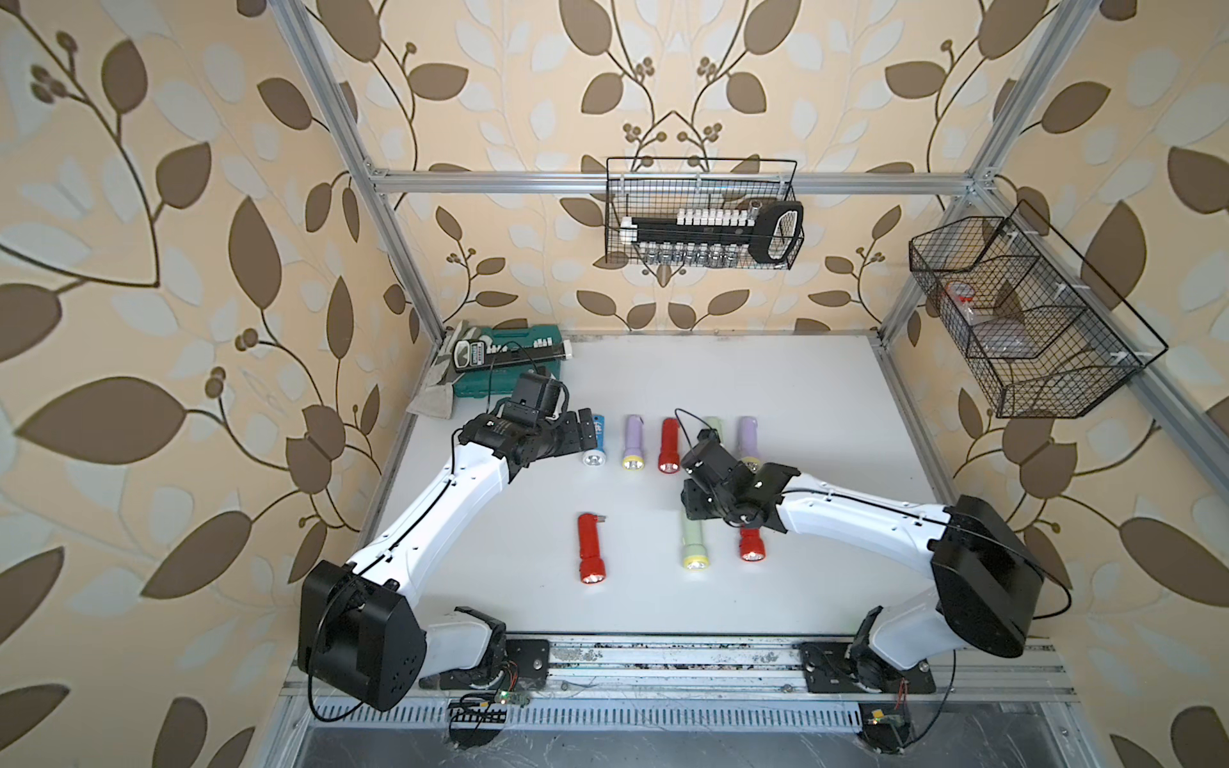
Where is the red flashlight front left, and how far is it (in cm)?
(593, 568), 83.6 cm
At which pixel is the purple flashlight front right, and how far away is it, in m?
(747, 427), 1.021 m
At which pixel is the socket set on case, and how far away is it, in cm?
(465, 355), 109.6 cm
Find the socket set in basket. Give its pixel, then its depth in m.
(771, 232), 0.849 m
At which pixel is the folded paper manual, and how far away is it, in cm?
(436, 400), 109.3 cm
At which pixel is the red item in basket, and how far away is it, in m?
(963, 294), 0.816 m
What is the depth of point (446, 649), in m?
0.555
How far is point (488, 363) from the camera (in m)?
1.080
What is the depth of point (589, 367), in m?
1.222
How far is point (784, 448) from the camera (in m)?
0.991
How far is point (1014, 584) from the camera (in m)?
0.453
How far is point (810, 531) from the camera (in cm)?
57.3
